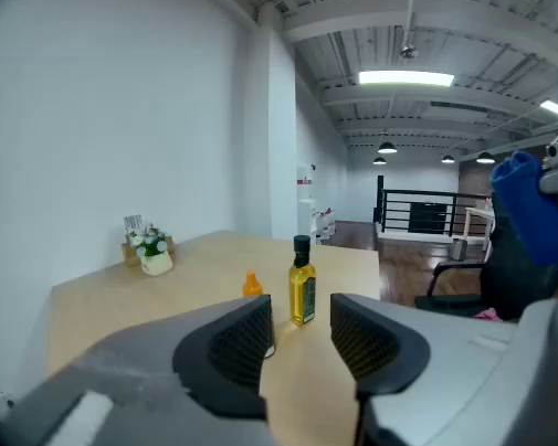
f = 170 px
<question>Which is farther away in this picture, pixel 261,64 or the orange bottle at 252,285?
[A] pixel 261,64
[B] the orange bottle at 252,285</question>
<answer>A</answer>
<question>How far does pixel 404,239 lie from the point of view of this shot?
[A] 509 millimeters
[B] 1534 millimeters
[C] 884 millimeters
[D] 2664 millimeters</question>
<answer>D</answer>
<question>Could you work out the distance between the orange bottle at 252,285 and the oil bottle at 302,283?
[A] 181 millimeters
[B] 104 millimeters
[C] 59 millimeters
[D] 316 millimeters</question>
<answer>B</answer>
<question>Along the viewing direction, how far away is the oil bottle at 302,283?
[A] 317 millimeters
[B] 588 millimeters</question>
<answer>A</answer>
